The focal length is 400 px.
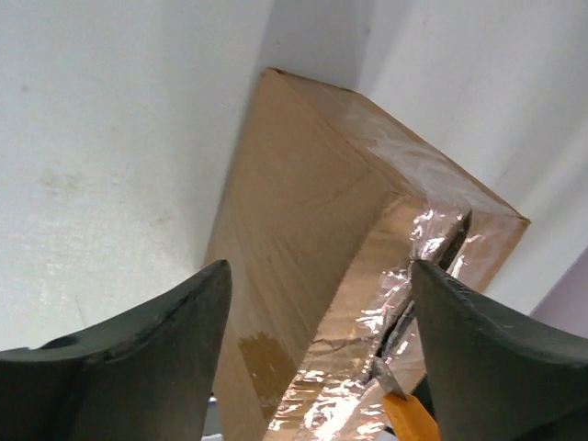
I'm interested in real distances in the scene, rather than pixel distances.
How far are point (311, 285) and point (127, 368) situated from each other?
0.09 meters

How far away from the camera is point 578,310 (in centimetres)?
63.9

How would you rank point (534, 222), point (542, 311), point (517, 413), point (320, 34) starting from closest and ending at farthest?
point (517, 413) < point (320, 34) < point (534, 222) < point (542, 311)

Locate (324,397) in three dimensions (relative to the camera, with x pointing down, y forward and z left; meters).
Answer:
(0.077, 0.171, -0.014)

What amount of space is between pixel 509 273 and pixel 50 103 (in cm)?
56.1

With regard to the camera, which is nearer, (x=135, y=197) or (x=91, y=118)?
(x=91, y=118)

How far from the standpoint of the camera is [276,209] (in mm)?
204

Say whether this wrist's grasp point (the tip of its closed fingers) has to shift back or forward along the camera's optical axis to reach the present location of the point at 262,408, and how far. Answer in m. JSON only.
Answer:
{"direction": "forward", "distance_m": 0.036}

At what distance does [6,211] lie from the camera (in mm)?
250

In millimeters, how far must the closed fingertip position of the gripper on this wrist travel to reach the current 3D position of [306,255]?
16

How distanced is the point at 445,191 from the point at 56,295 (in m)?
0.28

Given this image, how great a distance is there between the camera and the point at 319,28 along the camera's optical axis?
0.25m

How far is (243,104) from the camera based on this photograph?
26.3 cm

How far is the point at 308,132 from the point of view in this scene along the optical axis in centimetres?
18.7

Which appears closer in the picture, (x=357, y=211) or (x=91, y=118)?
(x=357, y=211)

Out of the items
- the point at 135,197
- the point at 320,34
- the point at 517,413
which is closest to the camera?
the point at 517,413

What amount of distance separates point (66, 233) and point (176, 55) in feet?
0.45

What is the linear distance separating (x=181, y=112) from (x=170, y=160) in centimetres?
3.4

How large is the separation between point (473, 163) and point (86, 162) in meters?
0.33

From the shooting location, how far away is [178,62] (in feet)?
0.77

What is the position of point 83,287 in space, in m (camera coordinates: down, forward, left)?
(0.049, 0.299, 0.153)

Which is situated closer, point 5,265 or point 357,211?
point 357,211

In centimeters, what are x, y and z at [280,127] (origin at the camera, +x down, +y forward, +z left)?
(-5.1, 21.7, 0.7)

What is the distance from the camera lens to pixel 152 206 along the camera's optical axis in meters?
0.28

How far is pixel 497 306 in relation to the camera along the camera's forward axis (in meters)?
0.10

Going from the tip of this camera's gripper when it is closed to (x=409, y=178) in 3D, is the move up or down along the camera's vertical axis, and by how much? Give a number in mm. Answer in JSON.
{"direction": "up", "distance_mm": 33}

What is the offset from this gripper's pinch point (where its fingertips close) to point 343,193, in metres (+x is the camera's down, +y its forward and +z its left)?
(-0.028, 0.002, -0.009)
